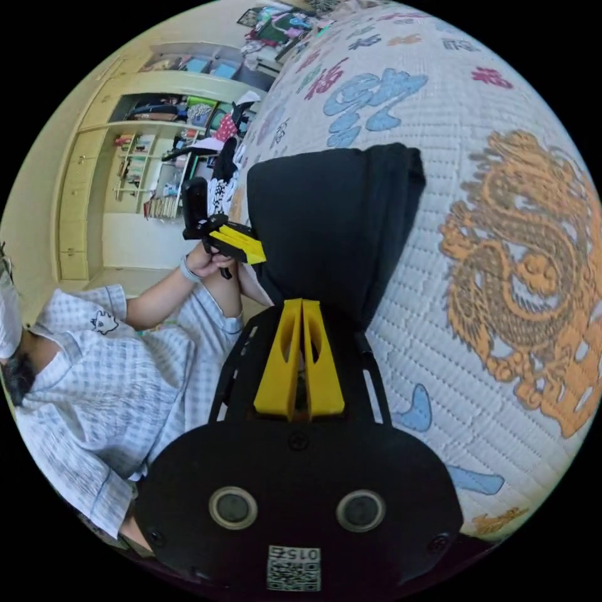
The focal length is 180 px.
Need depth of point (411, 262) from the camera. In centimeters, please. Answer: ~10.1 cm.
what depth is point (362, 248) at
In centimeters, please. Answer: ~12.1 cm.
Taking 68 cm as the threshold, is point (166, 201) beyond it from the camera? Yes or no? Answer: Yes.
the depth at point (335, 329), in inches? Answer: ~3.7 in.
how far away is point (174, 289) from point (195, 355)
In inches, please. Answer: ~6.5 in.
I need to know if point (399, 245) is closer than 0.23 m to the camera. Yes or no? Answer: Yes.
